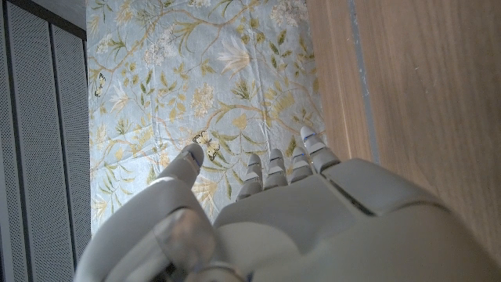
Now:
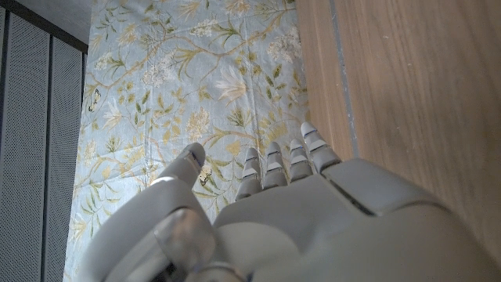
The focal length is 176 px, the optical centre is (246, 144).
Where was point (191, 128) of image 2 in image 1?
[196, 104]
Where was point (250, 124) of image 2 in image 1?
[255, 96]
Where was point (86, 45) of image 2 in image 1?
[84, 31]
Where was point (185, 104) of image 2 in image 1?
[189, 80]
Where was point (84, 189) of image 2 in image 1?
[100, 171]
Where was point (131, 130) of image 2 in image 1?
[138, 111]
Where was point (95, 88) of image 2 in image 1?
[99, 72]
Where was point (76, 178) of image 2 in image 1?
[91, 162]
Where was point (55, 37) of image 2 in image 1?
[53, 25]
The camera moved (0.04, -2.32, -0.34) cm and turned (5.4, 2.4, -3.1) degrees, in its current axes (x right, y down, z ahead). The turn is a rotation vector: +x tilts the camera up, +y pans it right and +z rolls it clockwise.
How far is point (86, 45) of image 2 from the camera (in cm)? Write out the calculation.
Same point in image 1: (84, 31)
Lens distortion: small, but non-square pixels can throw off triangulation
Depth by eye ≈ 140.2 cm
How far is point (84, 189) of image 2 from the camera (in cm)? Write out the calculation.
Same point in image 1: (100, 171)
Lens distortion: small
Corrected for the turn = (100, 171) rotated by (-5.4, -2.4, 3.1) degrees = (83, 181)
Parallax in y = 181 − 189 = -8 px, too small to triangulate
Depth by eye ≈ 59.7 cm
